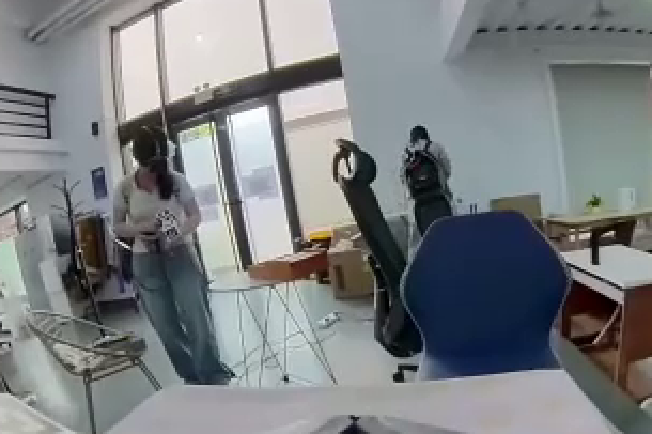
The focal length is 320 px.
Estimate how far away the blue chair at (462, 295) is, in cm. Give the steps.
Physical size ≈ 44.2 cm
Edge pixels: (405, 301), (569, 286)
Apparent size = √((569 - 405)² + (301 - 286)²) = 165 px
Depth = focal length · physical size / apparent size = 320 · 44.2 / 165 = 85.7 cm
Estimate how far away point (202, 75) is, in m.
3.704
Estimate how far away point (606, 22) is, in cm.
264.2
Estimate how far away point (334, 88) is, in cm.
368.8
